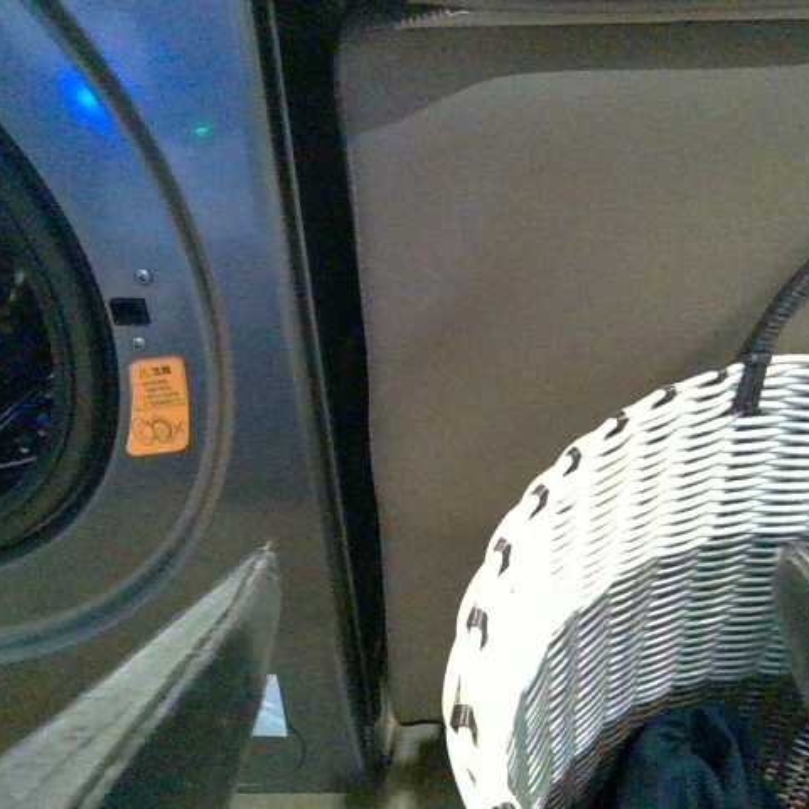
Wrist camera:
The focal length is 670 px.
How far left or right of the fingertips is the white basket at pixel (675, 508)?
Right by 109 millimetres.

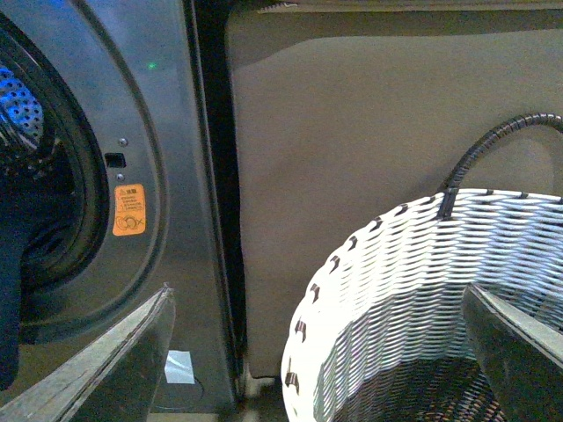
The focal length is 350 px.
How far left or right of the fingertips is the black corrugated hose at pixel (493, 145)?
Right by 193 millimetres.

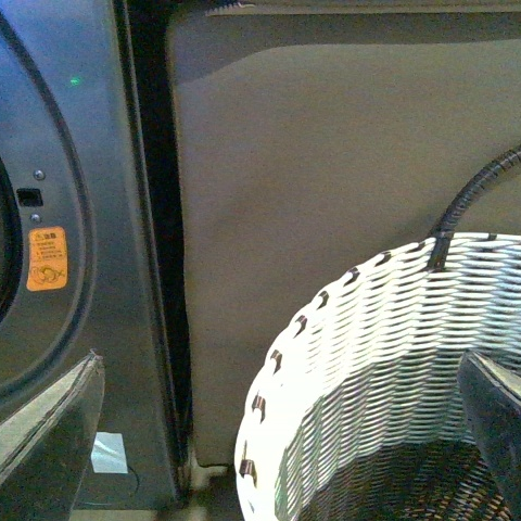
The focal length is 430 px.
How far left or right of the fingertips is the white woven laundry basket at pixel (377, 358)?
Right by 112 millimetres.

